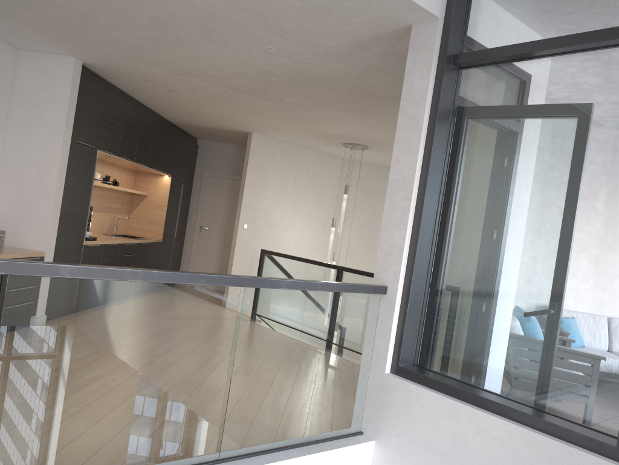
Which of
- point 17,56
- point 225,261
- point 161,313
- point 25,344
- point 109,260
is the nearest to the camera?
point 25,344

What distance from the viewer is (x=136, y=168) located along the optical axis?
26.2 feet

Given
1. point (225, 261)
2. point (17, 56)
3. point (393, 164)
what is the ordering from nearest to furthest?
point (393, 164), point (17, 56), point (225, 261)

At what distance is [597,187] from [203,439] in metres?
2.20

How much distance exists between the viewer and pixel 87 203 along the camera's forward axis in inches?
237

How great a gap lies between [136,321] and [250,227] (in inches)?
243

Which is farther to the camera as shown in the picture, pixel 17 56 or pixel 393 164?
pixel 17 56

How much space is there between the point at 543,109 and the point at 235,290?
182cm

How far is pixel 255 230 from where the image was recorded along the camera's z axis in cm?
843

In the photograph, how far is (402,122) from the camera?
325 centimetres

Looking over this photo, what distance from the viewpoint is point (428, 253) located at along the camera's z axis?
320 cm

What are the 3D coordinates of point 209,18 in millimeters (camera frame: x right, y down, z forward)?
(-691, -1477, 3704)

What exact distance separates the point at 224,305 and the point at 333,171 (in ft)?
23.2

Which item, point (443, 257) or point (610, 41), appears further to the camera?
point (443, 257)

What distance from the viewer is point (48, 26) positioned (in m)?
4.45

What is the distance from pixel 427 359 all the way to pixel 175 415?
4.89ft

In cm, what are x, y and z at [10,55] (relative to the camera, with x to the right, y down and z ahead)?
(-293, -173, 526)

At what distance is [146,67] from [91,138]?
1157 mm

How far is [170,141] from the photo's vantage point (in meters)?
8.37

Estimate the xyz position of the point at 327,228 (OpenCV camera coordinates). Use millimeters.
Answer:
(314, -69, 9425)

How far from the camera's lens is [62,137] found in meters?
5.31

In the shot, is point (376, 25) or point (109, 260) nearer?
point (376, 25)

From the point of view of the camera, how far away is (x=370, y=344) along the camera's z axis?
3185 mm
